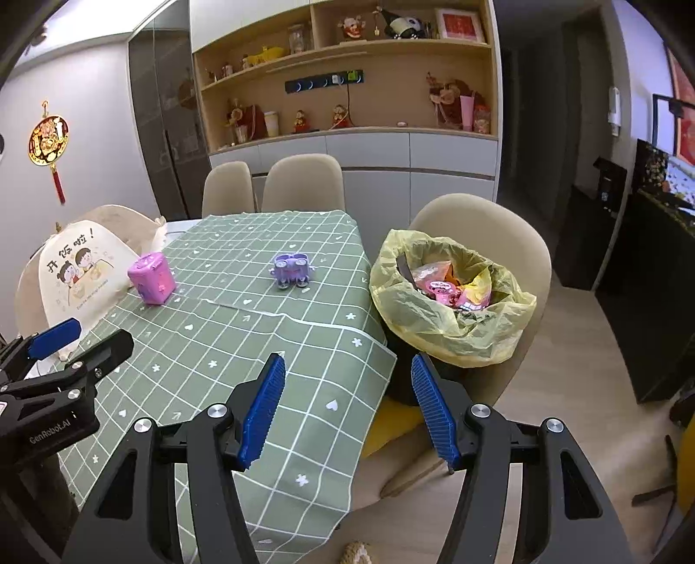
<question>What distance separates pixel <284, 215> from the camera? Use cm.</question>
<answer>76.2</answer>
<question>Report the depth value at pixel <219, 208>. Use cm.</question>
<answer>133.8</answer>
<question>how far away is pixel <170, 205> from the camera in this shot
Use cm.</question>
<answer>179.6</answer>
<question>Range to pixel <357, 268>? Use cm.</question>
<answer>51.1</answer>
<question>For my depth test, please say which of pixel <474, 382> and pixel <552, 363> is the farther object.</question>
<answer>pixel <552, 363></answer>
